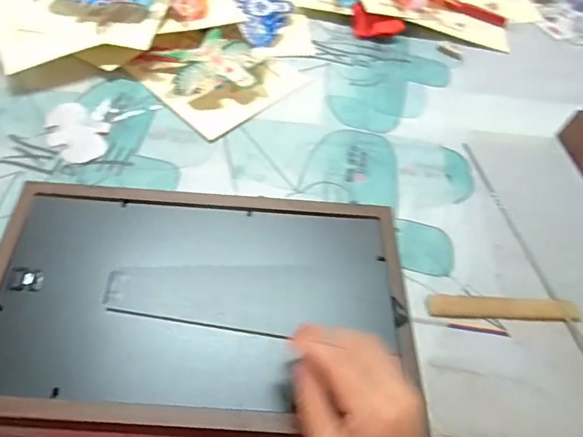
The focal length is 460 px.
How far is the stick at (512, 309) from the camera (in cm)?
43.2
